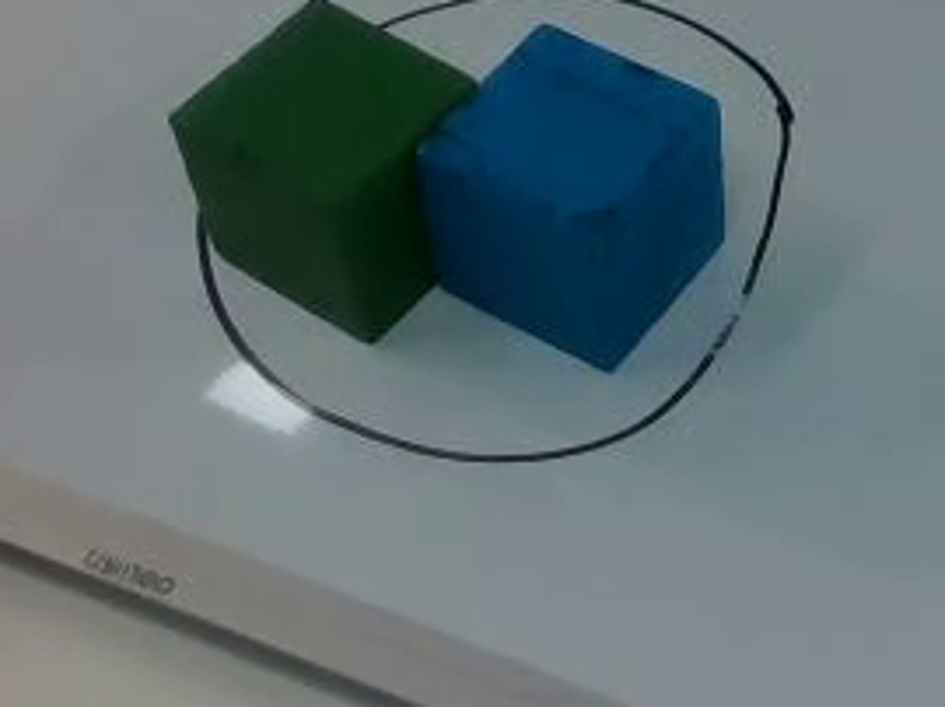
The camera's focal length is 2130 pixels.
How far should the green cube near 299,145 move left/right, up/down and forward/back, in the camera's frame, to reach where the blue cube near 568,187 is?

Right by 60 mm, down by 10 mm, back by 12 mm

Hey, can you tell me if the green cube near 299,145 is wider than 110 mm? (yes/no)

No

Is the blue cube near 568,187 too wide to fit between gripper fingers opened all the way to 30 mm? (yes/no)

Yes

